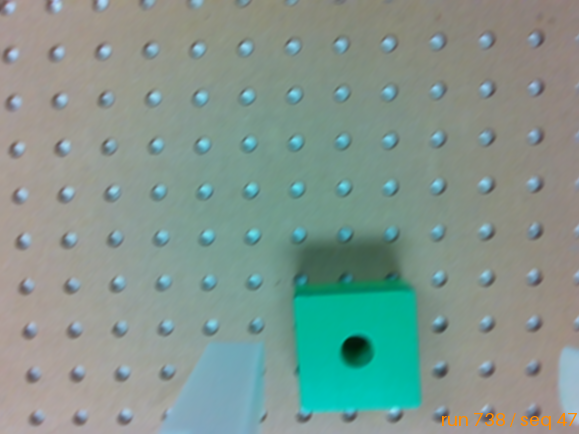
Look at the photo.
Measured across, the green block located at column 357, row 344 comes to 59 mm.
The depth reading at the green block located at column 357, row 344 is 293 mm.
